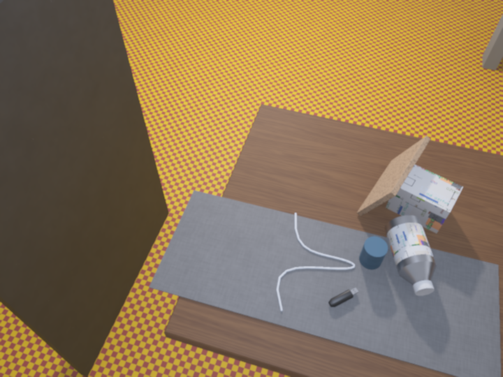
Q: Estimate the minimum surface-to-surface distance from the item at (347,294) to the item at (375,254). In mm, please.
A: 47
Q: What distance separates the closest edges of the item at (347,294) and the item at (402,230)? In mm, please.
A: 74
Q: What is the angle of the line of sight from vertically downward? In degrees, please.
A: 37
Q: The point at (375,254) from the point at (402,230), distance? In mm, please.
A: 64
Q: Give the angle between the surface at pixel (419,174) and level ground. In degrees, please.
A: 0
